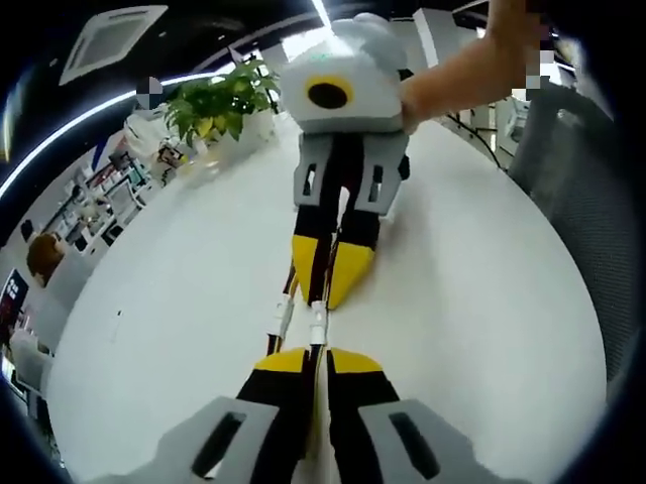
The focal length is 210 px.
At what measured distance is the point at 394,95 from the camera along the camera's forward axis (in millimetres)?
95

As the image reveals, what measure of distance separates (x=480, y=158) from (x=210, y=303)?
41.4cm

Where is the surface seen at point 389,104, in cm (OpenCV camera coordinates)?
(4.1, -8.7, 9.9)

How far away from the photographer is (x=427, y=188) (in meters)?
0.219

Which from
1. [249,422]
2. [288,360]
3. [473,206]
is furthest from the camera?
[473,206]

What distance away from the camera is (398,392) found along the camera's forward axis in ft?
0.316

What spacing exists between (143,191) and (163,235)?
2.979 m

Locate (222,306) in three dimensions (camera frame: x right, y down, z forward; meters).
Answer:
(-0.091, 0.050, 0.180)

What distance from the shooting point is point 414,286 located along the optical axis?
0.142 meters

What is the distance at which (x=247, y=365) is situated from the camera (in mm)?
133

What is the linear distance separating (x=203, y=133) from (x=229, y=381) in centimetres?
55.8

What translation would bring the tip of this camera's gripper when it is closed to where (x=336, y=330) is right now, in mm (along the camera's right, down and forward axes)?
(14, 2, 13)

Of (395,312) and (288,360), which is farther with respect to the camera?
(395,312)

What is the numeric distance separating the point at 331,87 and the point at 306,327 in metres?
0.156

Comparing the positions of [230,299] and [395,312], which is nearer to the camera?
[395,312]

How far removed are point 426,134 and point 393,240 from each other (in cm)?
32.2

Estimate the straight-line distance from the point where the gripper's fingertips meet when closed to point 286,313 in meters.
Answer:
0.036

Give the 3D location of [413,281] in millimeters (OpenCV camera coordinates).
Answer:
(69, 22, 145)

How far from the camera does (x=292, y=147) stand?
479 millimetres

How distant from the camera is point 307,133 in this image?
151 mm

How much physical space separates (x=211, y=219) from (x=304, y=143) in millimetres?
241

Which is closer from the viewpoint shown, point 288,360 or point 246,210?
point 288,360

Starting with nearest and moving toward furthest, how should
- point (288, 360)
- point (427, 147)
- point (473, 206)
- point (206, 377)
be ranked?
1. point (288, 360)
2. point (206, 377)
3. point (473, 206)
4. point (427, 147)

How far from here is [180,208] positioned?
0.450 metres

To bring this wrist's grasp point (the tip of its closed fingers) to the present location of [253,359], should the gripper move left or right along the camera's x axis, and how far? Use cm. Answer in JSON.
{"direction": "left", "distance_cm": 4.5}

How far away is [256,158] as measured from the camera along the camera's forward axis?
0.502 m

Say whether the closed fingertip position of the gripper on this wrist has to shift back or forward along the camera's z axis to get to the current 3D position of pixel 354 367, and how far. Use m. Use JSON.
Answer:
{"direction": "back", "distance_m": 0.042}
